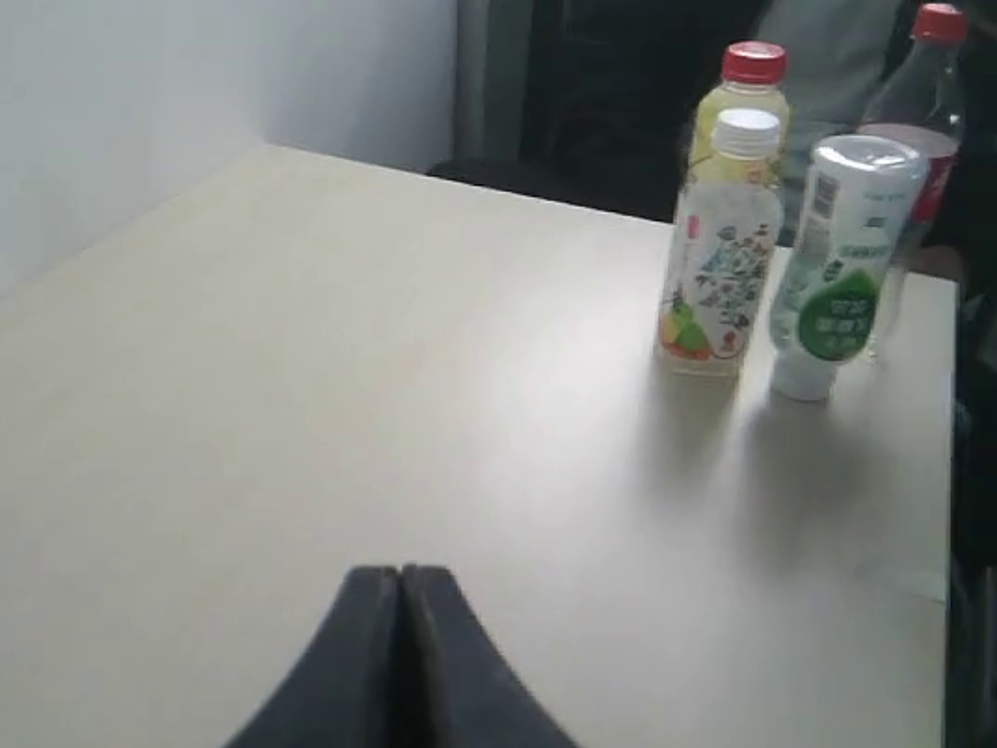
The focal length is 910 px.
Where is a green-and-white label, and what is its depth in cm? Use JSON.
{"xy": [834, 268], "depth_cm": 56.6}
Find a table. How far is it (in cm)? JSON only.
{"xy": [274, 453], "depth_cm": 60.7}
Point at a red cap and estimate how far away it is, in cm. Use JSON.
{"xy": [940, 23], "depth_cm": 54.5}
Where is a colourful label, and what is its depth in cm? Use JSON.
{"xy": [717, 246], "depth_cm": 59.8}
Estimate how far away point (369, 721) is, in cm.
8.0
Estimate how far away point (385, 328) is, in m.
0.733
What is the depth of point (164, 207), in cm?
92.1
